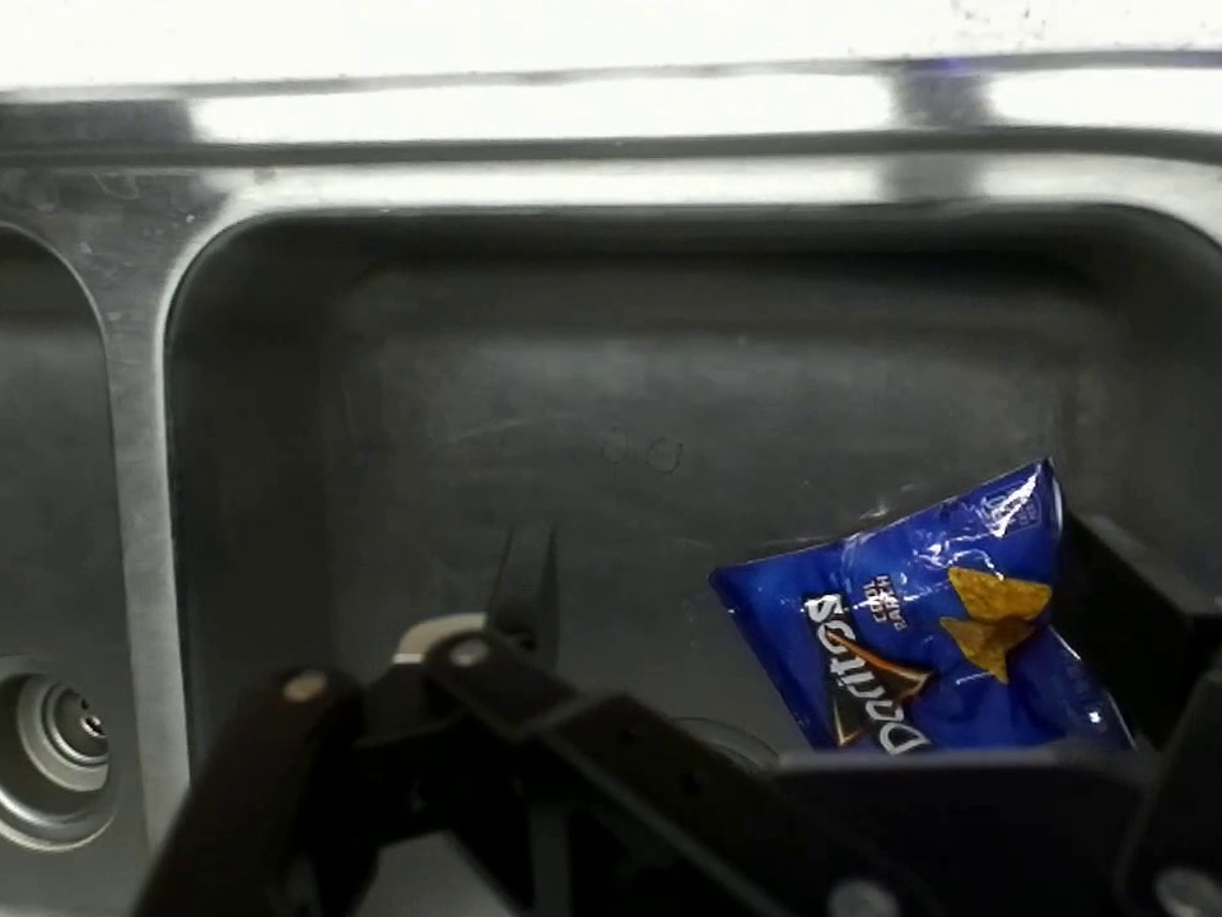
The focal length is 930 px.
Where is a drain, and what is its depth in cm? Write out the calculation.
Pixel: (27, 724)
Edges: (21, 658), (40, 847)
Apparent span = √((40 − 21)² + (847 − 658)²) = 190 px
Real span ≈ 11.4 cm
Depth = focal length × real span ÷ apparent span = 930 × 11.4 ÷ 190 = 55.8 cm
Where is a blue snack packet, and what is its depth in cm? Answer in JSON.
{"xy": [892, 619], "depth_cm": 37.6}
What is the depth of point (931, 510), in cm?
37.9
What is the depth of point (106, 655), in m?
0.514
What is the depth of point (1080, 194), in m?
0.264
